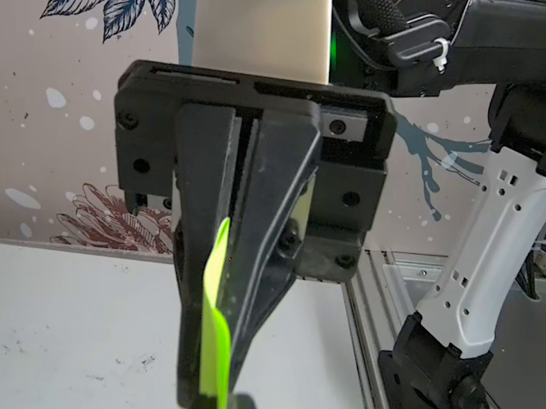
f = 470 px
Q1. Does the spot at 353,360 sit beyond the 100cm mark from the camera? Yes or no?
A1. No

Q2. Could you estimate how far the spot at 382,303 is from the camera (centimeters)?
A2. 77.3cm

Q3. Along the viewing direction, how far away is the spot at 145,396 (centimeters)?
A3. 58.4cm

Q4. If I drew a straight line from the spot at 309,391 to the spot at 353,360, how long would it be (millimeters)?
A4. 82mm

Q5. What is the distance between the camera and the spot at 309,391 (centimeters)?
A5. 62.7cm

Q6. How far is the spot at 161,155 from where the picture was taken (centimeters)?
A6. 17.1cm

